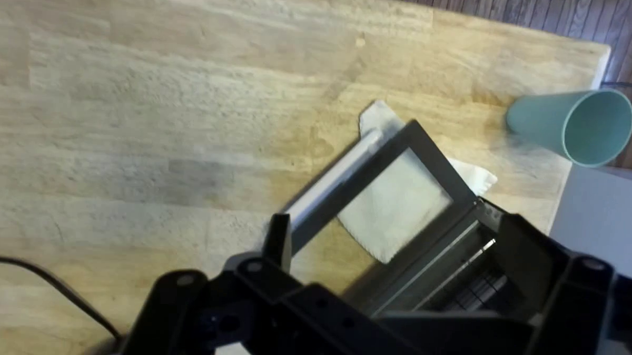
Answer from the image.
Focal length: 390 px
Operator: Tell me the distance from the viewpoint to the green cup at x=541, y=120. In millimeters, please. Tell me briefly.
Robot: Roughly 469mm.
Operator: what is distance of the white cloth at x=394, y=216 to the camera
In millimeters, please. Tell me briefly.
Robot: Roughly 540mm.
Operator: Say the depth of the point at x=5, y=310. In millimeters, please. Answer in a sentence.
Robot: That's 504mm.
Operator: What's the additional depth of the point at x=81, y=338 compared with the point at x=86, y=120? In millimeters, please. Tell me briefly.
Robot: Around 71mm deeper.
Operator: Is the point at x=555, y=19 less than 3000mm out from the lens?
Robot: yes
